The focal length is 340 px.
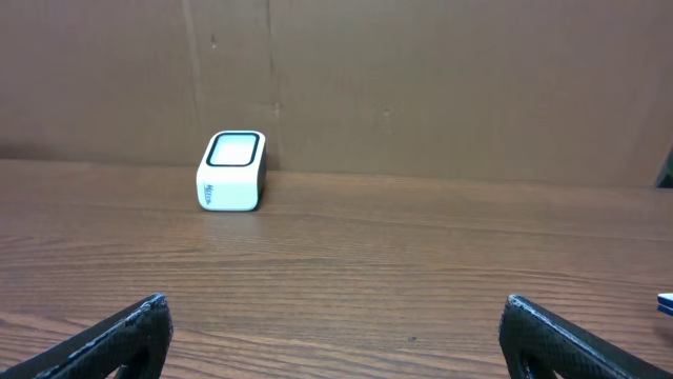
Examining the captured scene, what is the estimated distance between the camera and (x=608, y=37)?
50.5 centimetres

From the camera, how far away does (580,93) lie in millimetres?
541

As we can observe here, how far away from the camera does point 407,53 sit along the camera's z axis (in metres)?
0.55

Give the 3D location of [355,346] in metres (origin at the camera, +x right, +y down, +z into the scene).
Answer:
(0.020, 0.139, 0.299)

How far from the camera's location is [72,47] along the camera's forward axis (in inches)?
23.75

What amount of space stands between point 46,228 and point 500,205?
0.66 meters

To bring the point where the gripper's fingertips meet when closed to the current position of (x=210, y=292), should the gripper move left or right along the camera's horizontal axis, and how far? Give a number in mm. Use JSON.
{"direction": "left", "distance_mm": 130}

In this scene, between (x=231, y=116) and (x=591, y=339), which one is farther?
(x=231, y=116)

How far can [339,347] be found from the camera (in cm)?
29.8

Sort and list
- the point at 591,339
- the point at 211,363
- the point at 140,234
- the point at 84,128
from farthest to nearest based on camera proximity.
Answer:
the point at 84,128, the point at 140,234, the point at 211,363, the point at 591,339

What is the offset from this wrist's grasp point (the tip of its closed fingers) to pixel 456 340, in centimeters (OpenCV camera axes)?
(11.1, 10.2, 21.0)

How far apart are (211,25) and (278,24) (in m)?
0.11

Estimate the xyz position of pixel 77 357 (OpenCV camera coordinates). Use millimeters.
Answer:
(-47, 31, 62)

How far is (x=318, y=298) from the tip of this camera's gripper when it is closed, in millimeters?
270

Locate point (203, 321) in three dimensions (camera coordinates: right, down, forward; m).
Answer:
(-0.124, 0.128, 0.325)

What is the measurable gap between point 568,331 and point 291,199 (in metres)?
0.49

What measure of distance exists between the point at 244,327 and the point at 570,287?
13.53 inches

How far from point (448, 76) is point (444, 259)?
309mm

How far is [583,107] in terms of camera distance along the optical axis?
55.0 centimetres

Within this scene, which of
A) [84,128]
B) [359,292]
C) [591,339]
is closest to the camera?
[591,339]

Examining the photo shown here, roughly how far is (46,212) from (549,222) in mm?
747

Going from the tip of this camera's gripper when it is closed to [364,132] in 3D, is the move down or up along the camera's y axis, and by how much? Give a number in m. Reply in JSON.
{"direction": "up", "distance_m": 0.134}

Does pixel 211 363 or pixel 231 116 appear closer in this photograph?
pixel 211 363

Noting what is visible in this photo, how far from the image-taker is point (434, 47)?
0.54m

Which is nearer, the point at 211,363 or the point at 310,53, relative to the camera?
the point at 211,363

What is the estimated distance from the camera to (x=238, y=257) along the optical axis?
415 mm

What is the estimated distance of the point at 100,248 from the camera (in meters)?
0.43
